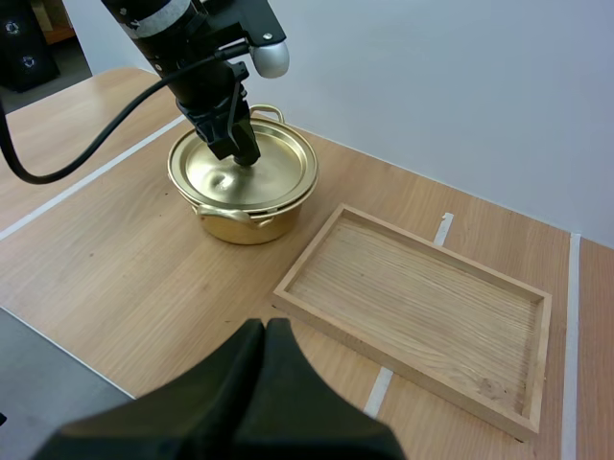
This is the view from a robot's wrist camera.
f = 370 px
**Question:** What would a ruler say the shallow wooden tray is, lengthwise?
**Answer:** Roughly 25.9 cm at its longest.

